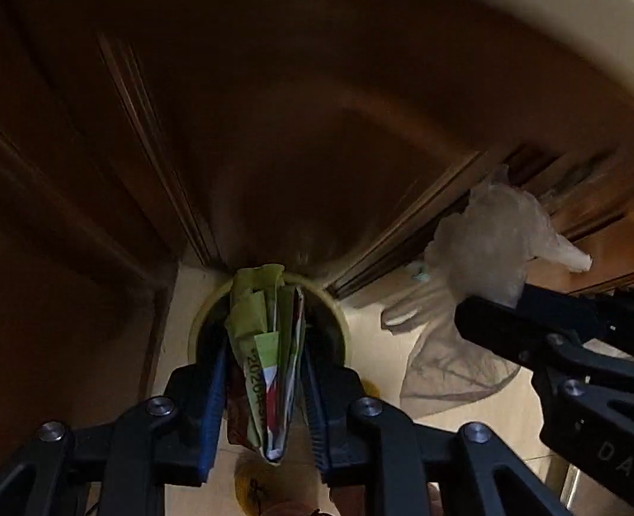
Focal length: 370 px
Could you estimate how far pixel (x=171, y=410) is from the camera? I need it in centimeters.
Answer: 6.5 centimeters
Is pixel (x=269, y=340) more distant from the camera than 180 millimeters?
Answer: no
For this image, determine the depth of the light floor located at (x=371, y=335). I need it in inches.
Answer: 28.8 inches
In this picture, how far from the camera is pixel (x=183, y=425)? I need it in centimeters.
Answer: 6.4 centimeters
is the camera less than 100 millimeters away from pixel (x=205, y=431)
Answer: yes
